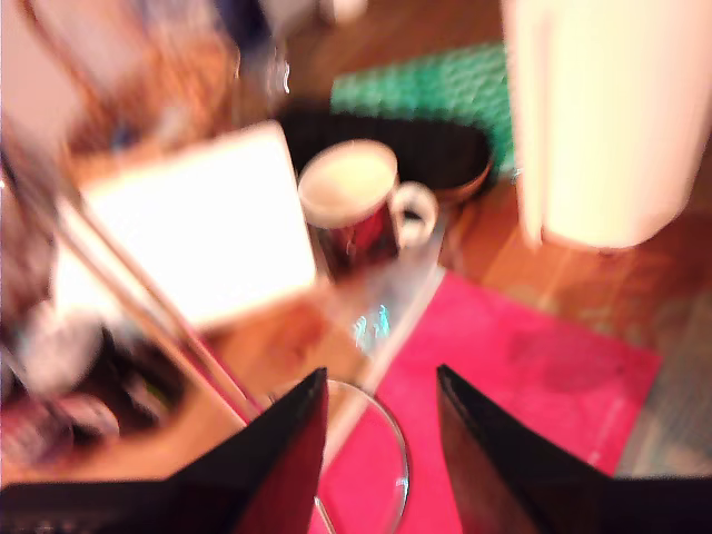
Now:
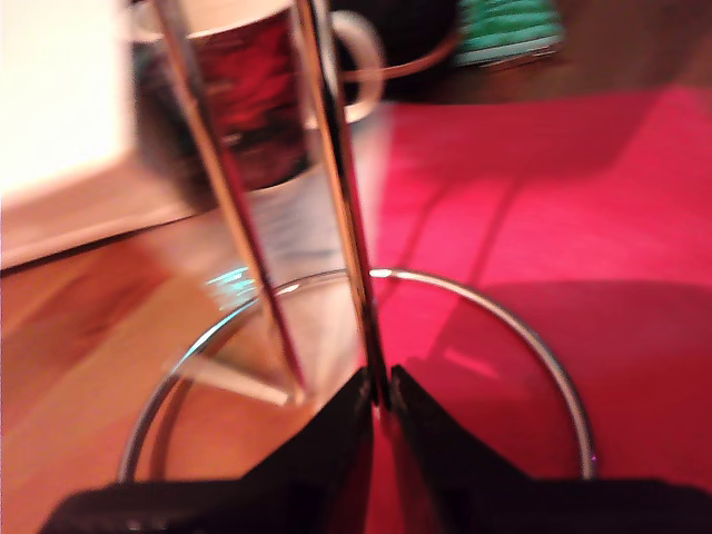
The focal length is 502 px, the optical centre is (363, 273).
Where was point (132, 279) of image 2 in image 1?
[311, 327]
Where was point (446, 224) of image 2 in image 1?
[477, 303]
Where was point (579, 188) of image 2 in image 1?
[551, 284]
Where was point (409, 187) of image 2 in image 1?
[458, 276]
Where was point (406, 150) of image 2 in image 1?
[457, 248]
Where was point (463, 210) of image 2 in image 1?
[486, 294]
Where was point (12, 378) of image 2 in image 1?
[263, 380]
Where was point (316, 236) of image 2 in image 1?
[406, 306]
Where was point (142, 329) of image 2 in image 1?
[322, 357]
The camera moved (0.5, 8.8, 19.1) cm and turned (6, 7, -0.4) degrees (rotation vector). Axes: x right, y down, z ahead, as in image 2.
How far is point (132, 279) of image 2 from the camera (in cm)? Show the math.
In image 1: (311, 327)
Lens distortion: small
Without the rotation = (311, 327) rotated by (-6, -7, 0.4) degrees = (246, 382)
Parallax in x = 246 − 132 = 114 px
Pixels from centre = 246 − 363 = -117 px
Depth = (focal length × move right − pixels from centre × move ahead) ÷ parallax = (502 × 0.5 − (-117) × 19.1) ÷ 114 = (251 − (-2234.7)) ÷ 114 = 2485.7 ÷ 114 = 21.8 cm
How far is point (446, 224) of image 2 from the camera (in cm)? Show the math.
In image 1: (477, 303)
Lens distortion: small
Without the rotation = (477, 303) rotated by (-6, -7, 0.4) degrees = (414, 356)
Parallax in y = 356 − 224 = 132 px
Pixels from centre = 356 − 273 = 83 px
Depth = (focal length × move down − pixels from centre × move ahead) ÷ parallax = (502 × 8.8 − 83 × 19.1) ÷ 132 = (4417.6 − 1585.3) ÷ 132 = 2832.3 ÷ 132 = 21.5 cm
